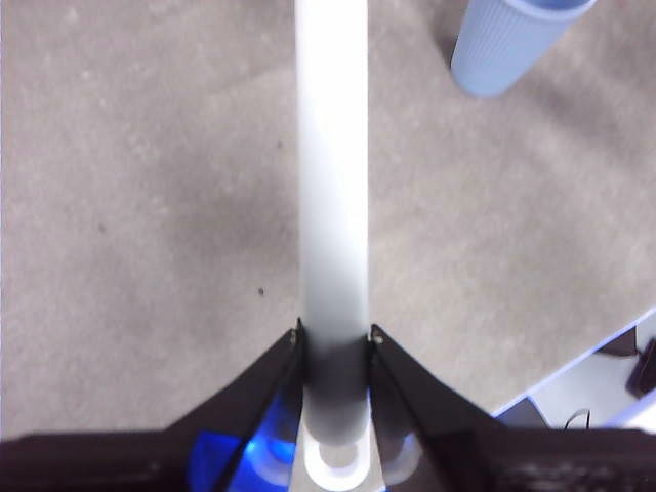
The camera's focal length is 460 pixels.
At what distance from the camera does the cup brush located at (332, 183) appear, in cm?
About 11.5 centimetres
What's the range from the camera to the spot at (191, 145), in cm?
About 36.5 centimetres
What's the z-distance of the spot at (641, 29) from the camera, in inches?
About 17.8 inches
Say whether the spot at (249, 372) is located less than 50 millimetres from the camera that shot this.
No
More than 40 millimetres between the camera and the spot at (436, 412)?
Yes
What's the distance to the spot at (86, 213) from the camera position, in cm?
About 33.9 centimetres
